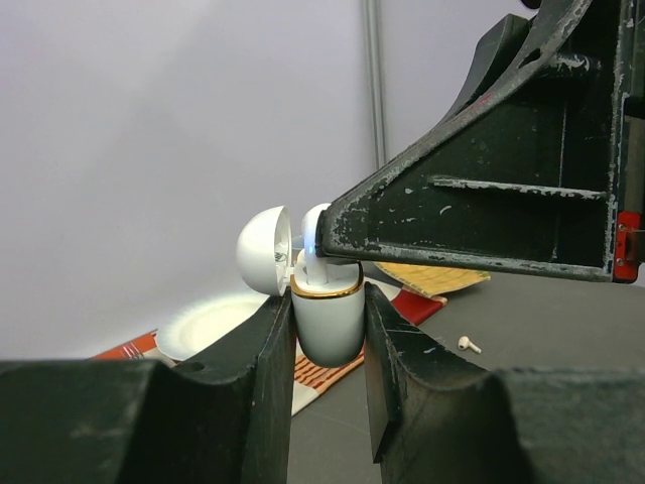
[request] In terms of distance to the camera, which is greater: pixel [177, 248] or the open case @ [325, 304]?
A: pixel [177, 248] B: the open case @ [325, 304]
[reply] A
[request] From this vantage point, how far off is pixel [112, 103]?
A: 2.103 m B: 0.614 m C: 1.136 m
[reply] B
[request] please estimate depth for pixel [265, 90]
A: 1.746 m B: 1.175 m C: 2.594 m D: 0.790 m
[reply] D
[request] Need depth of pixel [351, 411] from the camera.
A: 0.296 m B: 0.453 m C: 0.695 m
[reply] B
